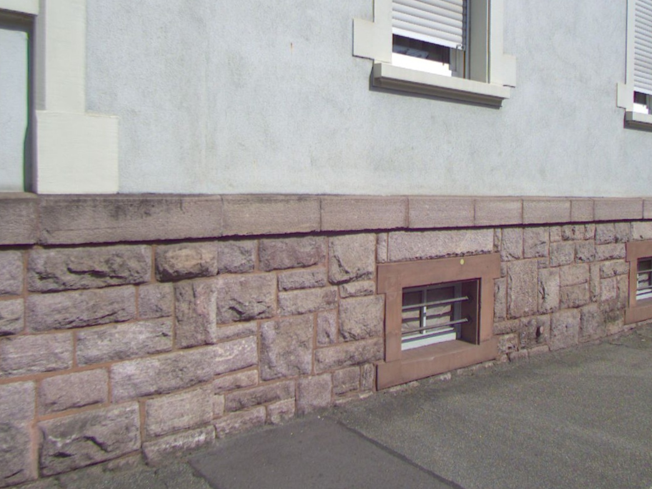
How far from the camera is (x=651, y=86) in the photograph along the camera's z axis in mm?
6650

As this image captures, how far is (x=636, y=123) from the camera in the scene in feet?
20.0

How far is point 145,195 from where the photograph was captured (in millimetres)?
3000

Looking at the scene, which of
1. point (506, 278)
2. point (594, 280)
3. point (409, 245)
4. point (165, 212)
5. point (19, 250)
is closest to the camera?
point (19, 250)

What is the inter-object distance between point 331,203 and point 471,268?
4.72 feet

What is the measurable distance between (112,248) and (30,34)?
0.99 meters

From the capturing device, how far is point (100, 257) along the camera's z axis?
286 centimetres

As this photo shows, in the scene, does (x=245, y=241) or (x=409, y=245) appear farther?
(x=409, y=245)

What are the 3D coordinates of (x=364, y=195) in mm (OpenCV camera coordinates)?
(244, -302, 3912)

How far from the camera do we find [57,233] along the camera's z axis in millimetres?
2748

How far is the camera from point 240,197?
334cm

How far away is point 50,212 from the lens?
271 cm

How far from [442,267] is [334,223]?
1064mm

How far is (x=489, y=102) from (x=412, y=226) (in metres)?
1.26

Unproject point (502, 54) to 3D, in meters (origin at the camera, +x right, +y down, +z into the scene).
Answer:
(1.38, -1.43, 4.71)

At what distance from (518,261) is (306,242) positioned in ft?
6.92

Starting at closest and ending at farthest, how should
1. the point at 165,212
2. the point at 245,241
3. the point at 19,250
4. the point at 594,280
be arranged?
the point at 19,250 < the point at 165,212 < the point at 245,241 < the point at 594,280

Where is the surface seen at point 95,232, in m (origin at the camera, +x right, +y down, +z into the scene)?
(-1.04, -0.06, 2.85)

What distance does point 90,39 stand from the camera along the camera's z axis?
2.86m

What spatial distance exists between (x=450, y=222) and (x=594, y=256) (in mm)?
2061

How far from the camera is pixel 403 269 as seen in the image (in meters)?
4.16

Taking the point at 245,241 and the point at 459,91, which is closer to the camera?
the point at 245,241

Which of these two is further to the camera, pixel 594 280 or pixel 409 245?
pixel 594 280
